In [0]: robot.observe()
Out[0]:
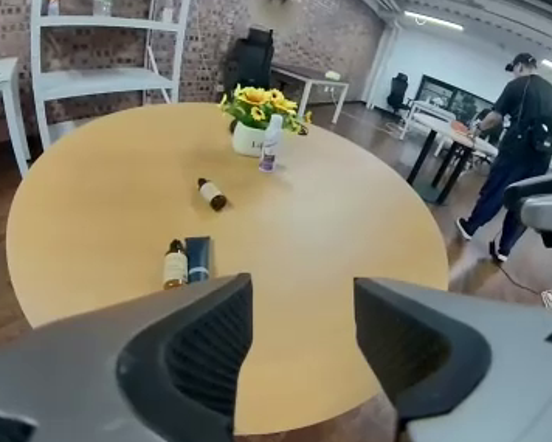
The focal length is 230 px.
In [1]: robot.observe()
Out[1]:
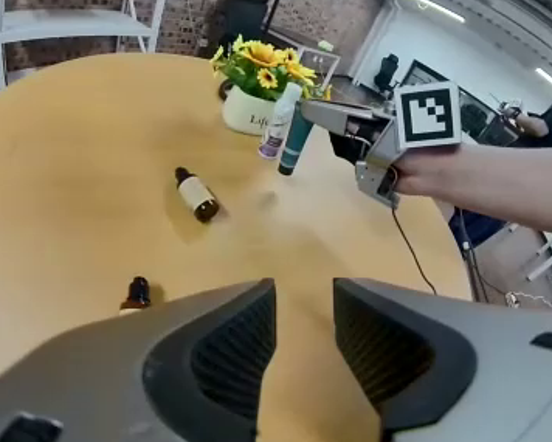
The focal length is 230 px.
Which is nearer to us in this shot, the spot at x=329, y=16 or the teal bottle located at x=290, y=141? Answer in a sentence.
The teal bottle located at x=290, y=141 is in front.
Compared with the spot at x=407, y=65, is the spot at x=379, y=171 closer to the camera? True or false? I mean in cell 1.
true
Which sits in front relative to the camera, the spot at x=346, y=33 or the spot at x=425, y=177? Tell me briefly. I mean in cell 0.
The spot at x=425, y=177.
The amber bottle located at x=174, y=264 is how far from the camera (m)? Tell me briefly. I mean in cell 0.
Around 0.31 meters.
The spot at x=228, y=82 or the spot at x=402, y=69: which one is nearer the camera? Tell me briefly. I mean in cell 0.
Looks like the spot at x=228, y=82.
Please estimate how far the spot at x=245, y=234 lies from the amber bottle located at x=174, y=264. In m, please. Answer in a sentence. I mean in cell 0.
I'd say 0.13 meters.
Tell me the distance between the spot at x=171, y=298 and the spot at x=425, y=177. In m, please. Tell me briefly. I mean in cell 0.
Best guess: 3.29 meters.
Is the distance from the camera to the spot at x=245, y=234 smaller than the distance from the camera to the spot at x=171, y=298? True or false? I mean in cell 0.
false
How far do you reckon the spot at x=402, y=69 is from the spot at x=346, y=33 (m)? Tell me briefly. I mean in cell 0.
Roughly 1.94 meters.
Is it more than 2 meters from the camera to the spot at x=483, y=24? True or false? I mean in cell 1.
true
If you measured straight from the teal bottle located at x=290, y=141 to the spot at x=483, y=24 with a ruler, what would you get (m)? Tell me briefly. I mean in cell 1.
5.82 meters
